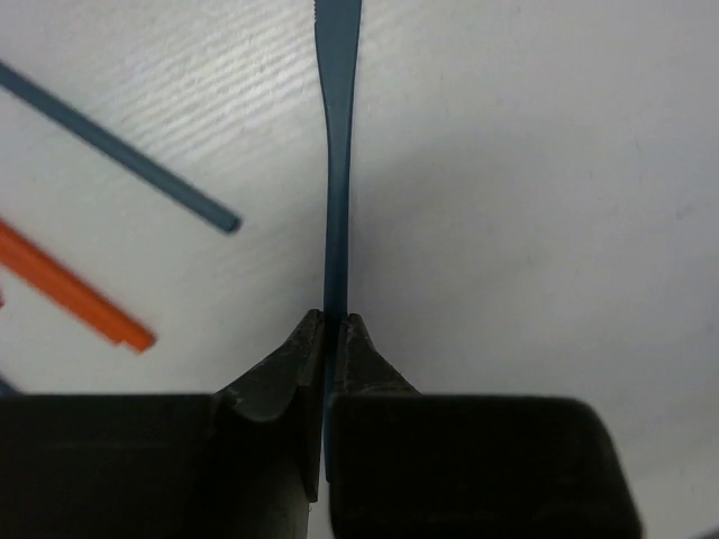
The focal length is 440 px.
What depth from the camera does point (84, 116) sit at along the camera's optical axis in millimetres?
138

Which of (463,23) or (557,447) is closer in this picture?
(557,447)

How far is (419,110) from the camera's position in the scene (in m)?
0.146

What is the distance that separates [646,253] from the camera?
16.5cm

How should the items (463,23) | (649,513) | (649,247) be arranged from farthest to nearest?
(649,513)
(649,247)
(463,23)

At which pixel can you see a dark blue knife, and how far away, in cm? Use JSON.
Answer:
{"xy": [336, 170], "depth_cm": 14.8}

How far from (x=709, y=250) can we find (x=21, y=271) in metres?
0.249

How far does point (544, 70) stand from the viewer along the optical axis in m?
0.145

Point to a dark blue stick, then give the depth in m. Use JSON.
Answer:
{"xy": [124, 146], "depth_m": 0.140}

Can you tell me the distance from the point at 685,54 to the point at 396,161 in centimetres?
10.4

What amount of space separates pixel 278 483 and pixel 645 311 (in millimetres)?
169

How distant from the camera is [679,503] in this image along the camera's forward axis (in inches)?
7.82

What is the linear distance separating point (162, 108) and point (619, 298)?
17.8cm

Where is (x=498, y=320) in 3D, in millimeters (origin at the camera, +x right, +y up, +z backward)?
(56, -18, -168)

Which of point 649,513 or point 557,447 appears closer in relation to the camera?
point 557,447

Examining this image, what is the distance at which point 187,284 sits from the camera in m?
0.155

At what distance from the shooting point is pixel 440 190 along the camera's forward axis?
0.502 feet

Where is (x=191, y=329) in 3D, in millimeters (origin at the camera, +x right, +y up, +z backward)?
(-58, -20, -159)

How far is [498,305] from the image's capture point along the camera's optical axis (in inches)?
6.54
